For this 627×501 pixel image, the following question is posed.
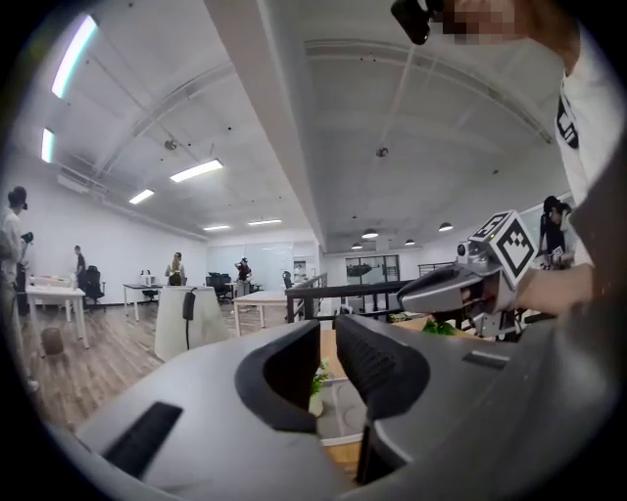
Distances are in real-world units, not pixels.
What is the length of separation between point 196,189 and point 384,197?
5679 mm

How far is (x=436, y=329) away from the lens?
0.59 metres

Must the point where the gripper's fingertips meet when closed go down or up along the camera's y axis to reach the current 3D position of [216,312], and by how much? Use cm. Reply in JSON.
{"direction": "down", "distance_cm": 11.7}

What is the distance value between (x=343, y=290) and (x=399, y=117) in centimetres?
280.9

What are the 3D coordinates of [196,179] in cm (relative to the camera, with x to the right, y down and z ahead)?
(-328.6, -177.6, 298.2)

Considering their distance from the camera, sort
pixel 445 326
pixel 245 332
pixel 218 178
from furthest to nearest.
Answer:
pixel 218 178 > pixel 245 332 > pixel 445 326

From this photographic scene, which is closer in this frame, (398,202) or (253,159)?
(253,159)

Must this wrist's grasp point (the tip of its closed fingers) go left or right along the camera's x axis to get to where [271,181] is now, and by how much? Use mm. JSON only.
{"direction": "left", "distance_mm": 1385}

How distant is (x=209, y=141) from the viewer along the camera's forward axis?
2.01 m

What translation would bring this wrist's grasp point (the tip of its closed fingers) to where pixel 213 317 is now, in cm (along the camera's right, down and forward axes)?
(-27.6, 12.1, 18.6)

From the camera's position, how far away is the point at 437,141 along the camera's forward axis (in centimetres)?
211.6

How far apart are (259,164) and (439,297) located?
3.82m

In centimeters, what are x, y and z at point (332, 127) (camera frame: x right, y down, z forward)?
(18.0, -203.2, 210.1)

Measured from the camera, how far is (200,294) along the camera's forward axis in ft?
0.91

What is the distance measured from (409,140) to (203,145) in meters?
3.97

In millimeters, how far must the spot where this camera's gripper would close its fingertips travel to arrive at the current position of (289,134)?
1250

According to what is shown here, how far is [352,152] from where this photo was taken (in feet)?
8.75

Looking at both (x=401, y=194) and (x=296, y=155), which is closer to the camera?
(x=296, y=155)

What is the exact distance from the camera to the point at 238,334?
1.76 m

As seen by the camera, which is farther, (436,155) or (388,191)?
(388,191)

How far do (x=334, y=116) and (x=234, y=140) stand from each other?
1.86 metres

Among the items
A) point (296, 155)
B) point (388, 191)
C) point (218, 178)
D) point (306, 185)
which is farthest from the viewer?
point (388, 191)

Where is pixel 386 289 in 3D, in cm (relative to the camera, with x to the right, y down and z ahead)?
(49.7, 32.5, 106.3)

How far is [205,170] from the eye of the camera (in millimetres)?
1883

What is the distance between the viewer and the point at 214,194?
381.0cm

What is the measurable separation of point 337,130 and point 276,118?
1.89m

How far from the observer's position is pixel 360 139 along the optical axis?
234.8 centimetres
